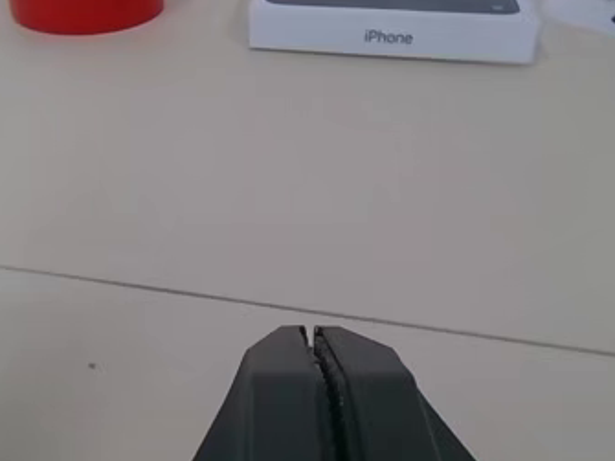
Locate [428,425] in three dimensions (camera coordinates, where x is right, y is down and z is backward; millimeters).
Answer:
(12, 19, -71)

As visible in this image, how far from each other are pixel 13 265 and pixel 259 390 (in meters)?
0.219

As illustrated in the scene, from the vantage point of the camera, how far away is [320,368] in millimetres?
81

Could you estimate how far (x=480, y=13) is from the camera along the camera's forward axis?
430 millimetres

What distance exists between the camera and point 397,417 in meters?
0.071

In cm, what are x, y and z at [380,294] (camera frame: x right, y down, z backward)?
(2.6, 2.3, -25.8)

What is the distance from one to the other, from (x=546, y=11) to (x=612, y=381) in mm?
352

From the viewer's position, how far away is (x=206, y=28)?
45.9 centimetres

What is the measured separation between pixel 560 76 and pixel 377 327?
244mm

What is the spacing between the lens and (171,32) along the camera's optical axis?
17.85 inches

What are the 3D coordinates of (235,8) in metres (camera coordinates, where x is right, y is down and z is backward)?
(-0.048, -0.144, -0.486)

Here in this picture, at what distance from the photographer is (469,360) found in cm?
23.4

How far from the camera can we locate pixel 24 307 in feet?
0.809

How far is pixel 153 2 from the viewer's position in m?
0.470

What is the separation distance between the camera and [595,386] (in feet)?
0.748
